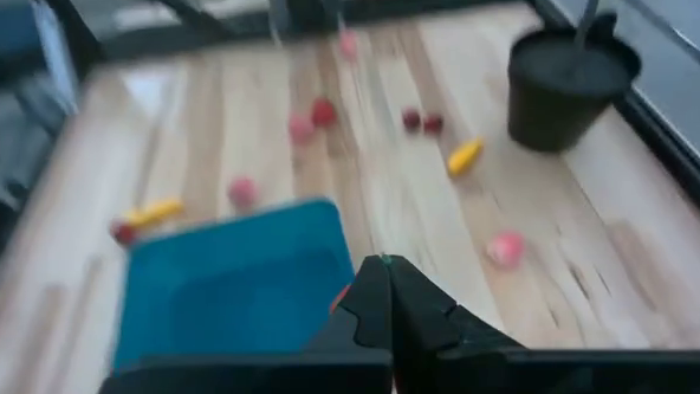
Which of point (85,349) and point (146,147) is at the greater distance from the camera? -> point (146,147)
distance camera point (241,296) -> 36.2 cm
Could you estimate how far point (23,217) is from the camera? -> 44.3 cm
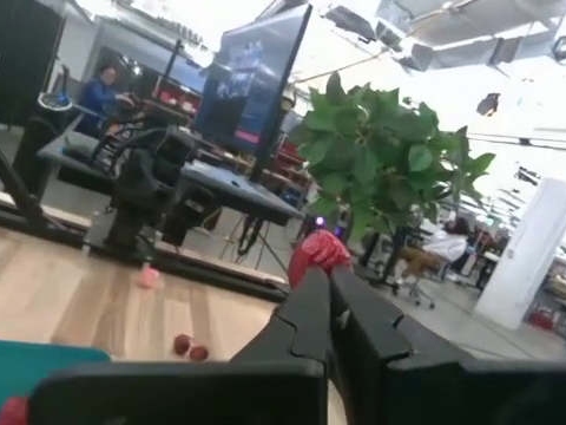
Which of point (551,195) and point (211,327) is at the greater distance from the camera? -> point (551,195)
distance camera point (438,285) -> 522.3 cm
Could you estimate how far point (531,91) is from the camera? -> 419.9 cm
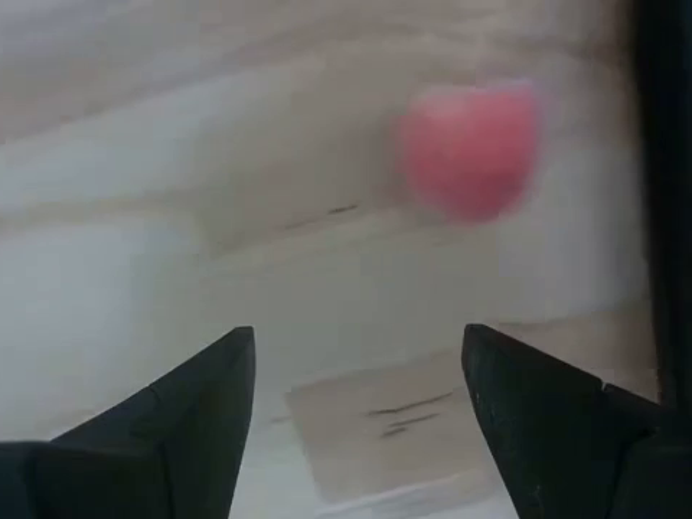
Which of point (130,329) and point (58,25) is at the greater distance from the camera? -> point (130,329)
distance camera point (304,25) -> 11.6 cm
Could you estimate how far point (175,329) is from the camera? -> 13.6 cm
